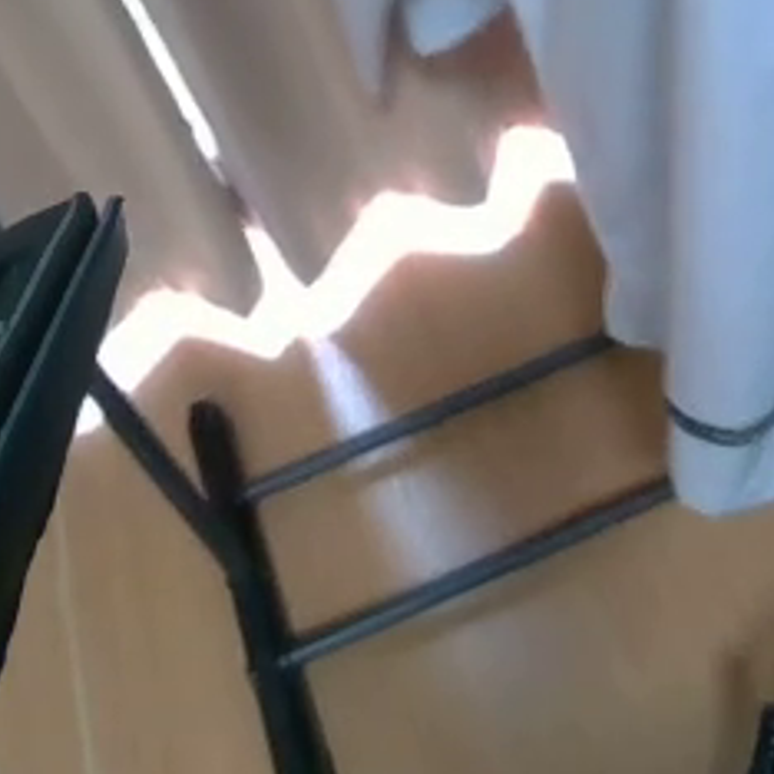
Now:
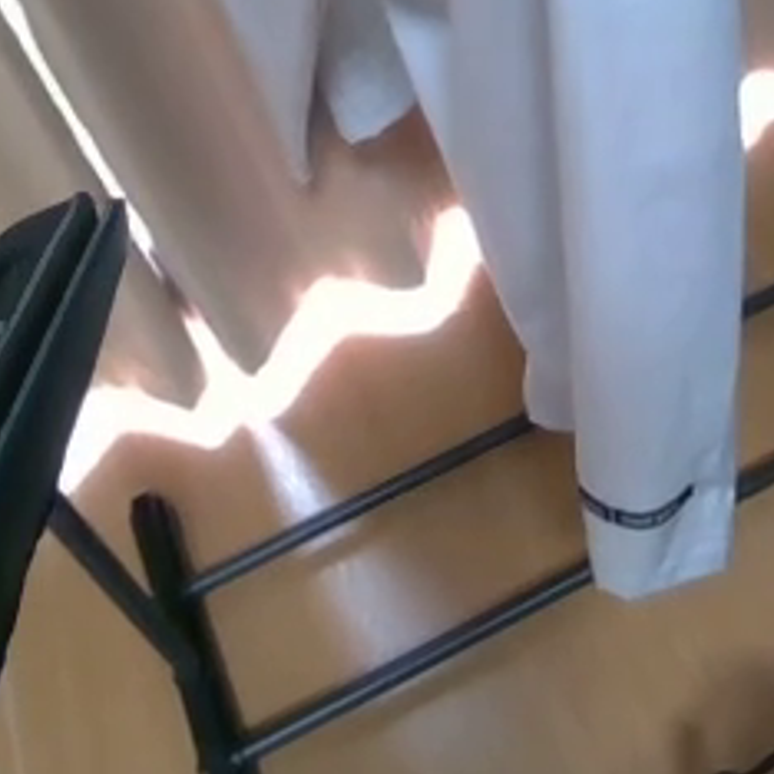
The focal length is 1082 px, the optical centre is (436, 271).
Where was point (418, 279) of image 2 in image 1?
[480, 198]
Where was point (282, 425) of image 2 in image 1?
[339, 339]
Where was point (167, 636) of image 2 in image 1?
[220, 540]
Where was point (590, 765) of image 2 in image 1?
[636, 690]
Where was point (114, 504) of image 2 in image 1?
[172, 408]
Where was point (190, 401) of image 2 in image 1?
[246, 310]
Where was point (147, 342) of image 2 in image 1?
[206, 248]
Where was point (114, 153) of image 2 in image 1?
[183, 56]
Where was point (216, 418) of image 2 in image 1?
[273, 328]
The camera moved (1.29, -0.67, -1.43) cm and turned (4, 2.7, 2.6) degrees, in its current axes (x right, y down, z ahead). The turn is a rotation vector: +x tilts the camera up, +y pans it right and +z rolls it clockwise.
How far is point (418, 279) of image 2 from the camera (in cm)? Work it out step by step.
Same point in image 1: (480, 198)
Lens distortion: small
With the camera's turn undone = (480, 198) rotated by (-4, -2.7, -2.6) degrees = (427, 273)
Shift in x = 427 − 418 = 9 px, too small to triangulate
Depth by eye ≈ 110.5 cm
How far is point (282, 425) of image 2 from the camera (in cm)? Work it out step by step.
Same point in image 1: (339, 339)
Lens distortion: small
With the camera's turn undone = (339, 339) rotated by (-4, -2.7, -2.6) degrees = (291, 421)
Shift in x = 291 − 282 = 9 px, too small to triangulate
Depth by eye ≈ 108.5 cm
